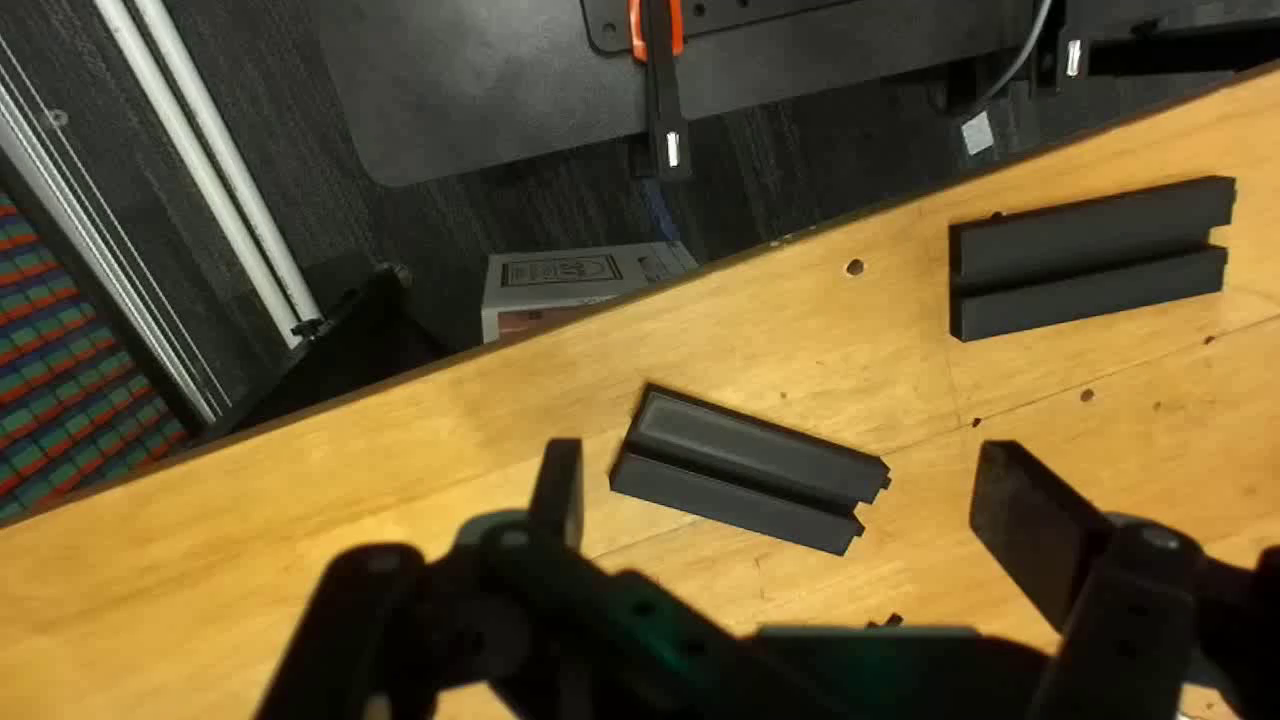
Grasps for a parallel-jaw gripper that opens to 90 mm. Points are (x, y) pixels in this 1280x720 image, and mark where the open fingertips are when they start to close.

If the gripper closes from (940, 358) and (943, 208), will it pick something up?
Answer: No

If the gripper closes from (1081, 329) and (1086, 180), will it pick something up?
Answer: Yes

